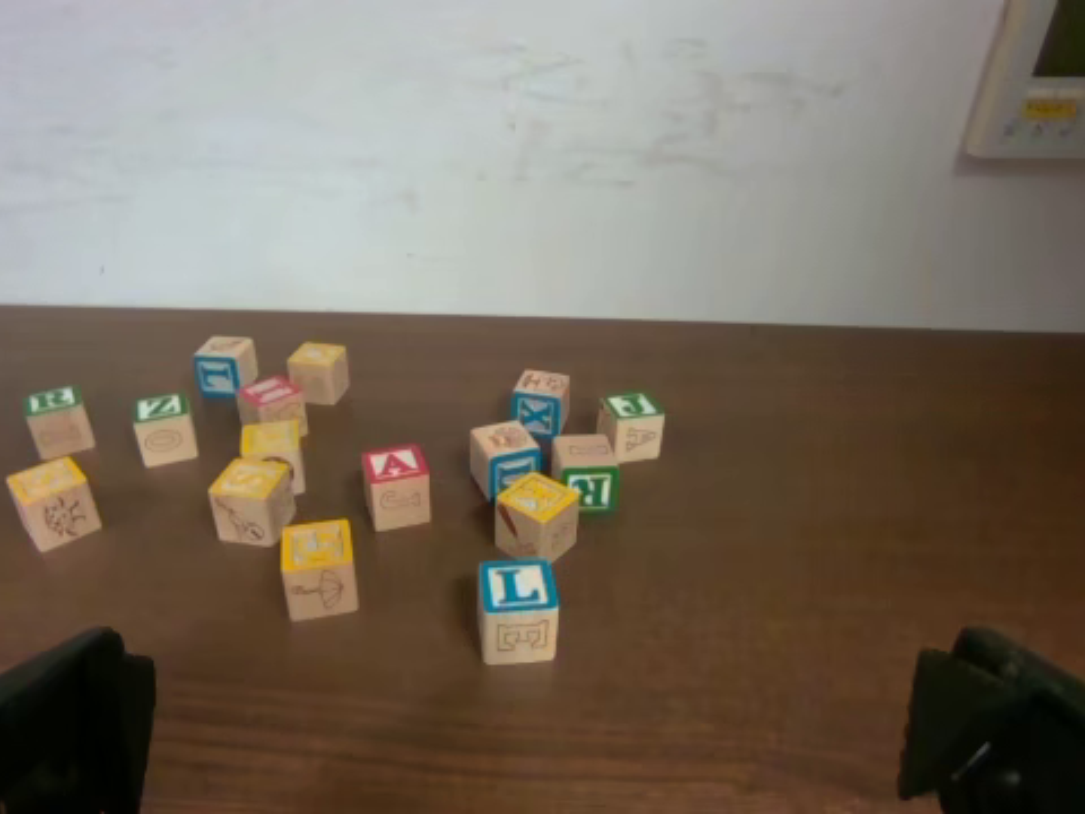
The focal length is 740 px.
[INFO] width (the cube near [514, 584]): 0.032 metres.
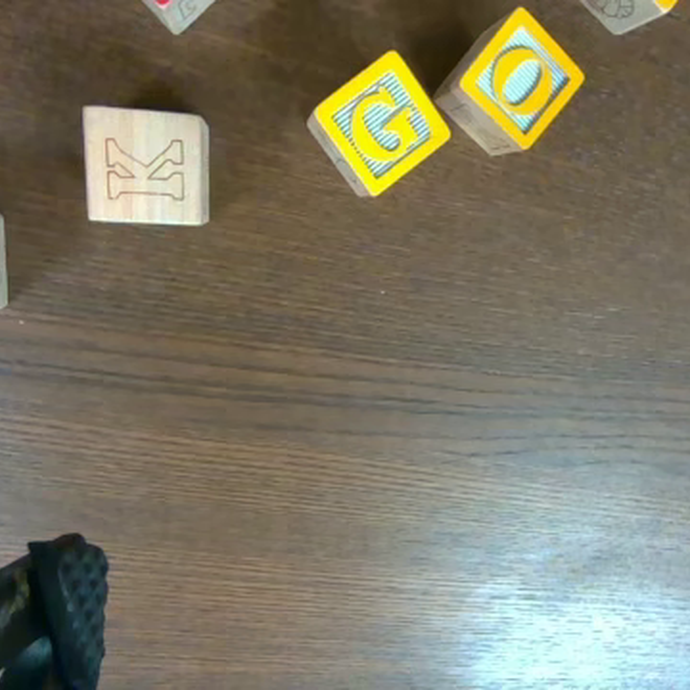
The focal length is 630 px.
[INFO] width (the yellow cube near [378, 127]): 0.033 metres.
